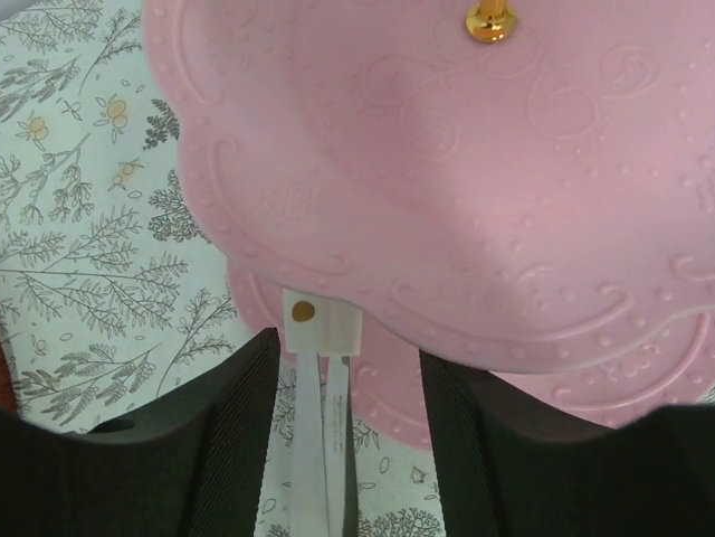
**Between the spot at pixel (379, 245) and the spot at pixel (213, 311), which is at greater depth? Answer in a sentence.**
The spot at pixel (213, 311) is further away.

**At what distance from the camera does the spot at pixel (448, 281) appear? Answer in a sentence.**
It's 117mm away.

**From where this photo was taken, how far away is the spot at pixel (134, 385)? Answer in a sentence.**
It's about 255mm away.

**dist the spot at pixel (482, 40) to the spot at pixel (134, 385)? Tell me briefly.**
roughly 232mm

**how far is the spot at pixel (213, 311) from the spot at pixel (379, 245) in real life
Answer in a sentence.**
That's roughly 158mm.

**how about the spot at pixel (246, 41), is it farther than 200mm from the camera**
no

